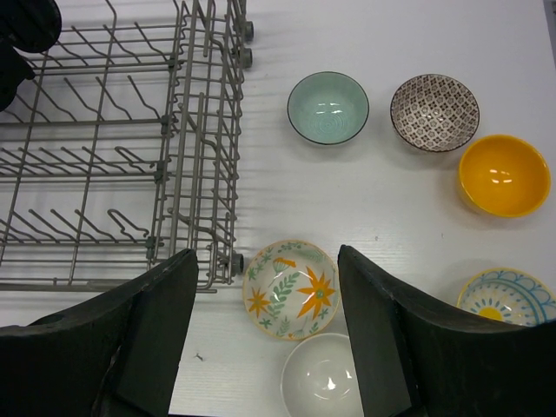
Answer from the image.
The z-distance from the camera to the point at (446, 82) is 18.5 inches.
The z-distance from the camera to the point at (486, 94) is 20.4 inches.
The z-distance from the camera to the point at (65, 49) is 22.0 inches.
The z-distance from the camera to the point at (226, 340) is 18.0 inches.
The z-distance from the camera to the point at (374, 95) is 20.8 inches.
The z-distance from the camera to the point at (158, 149) is 20.1 inches.
